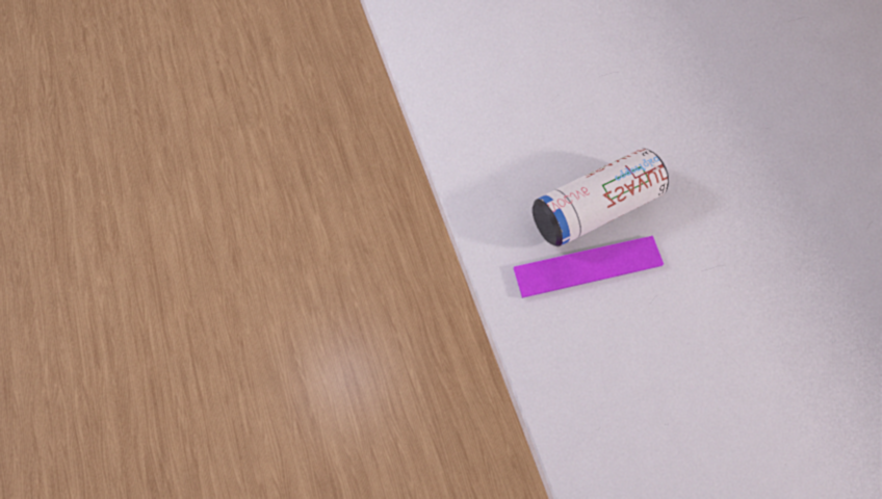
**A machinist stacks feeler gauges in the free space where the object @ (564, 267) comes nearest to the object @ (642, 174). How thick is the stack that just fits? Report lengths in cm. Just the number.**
1.1

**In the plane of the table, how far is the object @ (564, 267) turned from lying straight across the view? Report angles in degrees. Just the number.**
13

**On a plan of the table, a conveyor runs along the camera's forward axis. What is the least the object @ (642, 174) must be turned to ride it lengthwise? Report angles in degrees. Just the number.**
61

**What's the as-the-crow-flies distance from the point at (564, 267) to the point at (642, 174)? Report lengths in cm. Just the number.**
12.0

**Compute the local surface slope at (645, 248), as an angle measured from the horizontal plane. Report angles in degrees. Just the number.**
0

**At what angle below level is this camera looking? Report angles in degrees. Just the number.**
69

